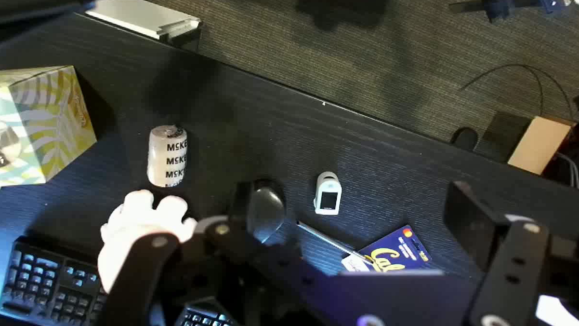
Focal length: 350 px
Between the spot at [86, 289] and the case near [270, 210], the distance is 360 mm.
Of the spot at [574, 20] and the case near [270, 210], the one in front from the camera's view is the case near [270, 210].
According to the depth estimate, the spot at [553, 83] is 1449 mm from the camera.
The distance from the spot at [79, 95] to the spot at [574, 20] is 1682 mm.
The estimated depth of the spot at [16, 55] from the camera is 474 mm.
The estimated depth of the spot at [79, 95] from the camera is 487 mm.
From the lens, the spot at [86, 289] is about 620 mm away.
